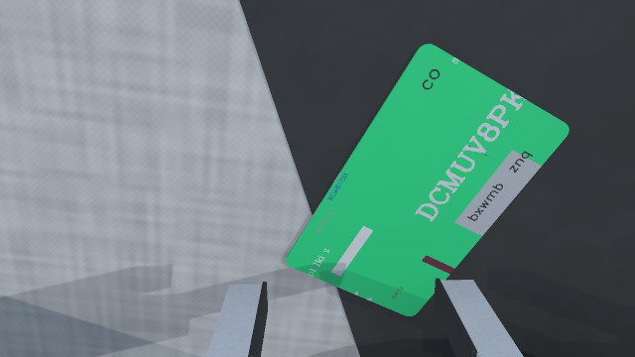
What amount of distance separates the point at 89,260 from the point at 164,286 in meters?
0.03

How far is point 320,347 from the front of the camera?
18.2 centimetres

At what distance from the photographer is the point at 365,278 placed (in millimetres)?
165

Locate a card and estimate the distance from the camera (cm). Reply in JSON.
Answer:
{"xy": [425, 182], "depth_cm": 14.7}

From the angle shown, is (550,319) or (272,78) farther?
(550,319)

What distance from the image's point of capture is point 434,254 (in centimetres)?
16.0

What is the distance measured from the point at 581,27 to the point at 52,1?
0.14m

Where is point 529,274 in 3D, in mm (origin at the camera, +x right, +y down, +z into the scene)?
(75, 34, 166)

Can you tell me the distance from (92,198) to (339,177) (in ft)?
0.26

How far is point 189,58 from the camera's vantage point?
130 mm

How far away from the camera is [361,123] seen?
0.14 m

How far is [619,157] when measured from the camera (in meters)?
0.14

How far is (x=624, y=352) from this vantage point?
184 millimetres

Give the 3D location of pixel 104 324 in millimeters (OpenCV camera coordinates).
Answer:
(-80, 55, 175)

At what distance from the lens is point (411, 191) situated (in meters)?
0.15

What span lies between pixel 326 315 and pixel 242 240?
4.5cm

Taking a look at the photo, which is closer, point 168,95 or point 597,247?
point 168,95

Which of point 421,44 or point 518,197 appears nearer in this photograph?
point 421,44
